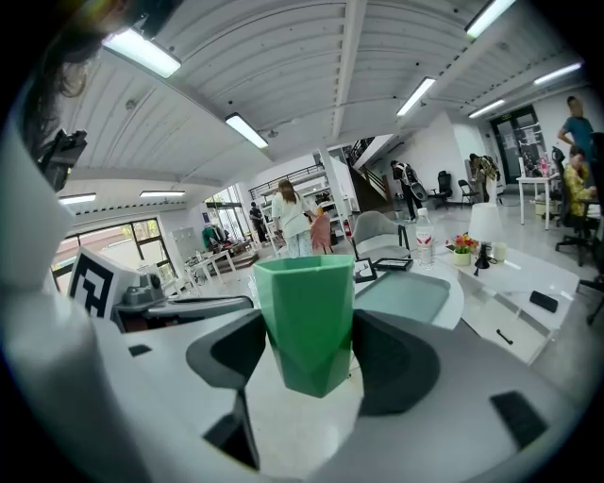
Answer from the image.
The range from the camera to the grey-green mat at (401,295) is 0.38 m.
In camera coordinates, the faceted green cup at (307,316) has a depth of 0.07 m.
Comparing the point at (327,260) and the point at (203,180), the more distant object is the point at (203,180).
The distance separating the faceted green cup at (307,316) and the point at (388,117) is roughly 4.59 m.
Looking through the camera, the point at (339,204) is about 3.57 m away.
